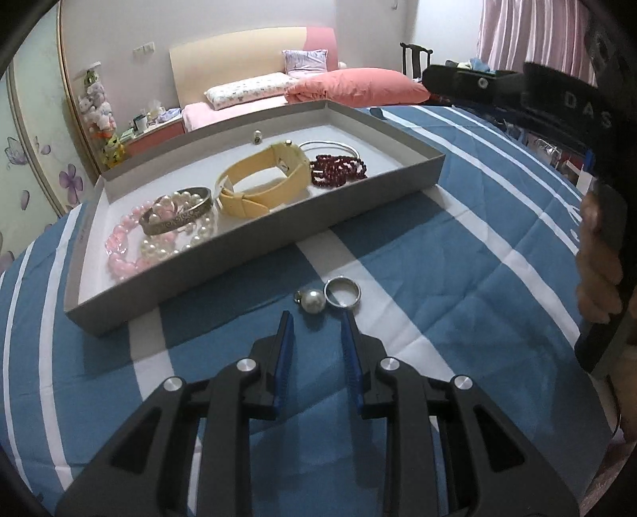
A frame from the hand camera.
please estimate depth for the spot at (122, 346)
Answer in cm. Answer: 11.3
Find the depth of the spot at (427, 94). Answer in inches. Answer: 42.6
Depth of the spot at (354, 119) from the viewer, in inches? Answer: 10.9
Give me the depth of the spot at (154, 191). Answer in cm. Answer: 21.6
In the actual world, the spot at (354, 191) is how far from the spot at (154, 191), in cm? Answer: 21.2
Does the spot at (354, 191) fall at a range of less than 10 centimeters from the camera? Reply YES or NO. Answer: NO
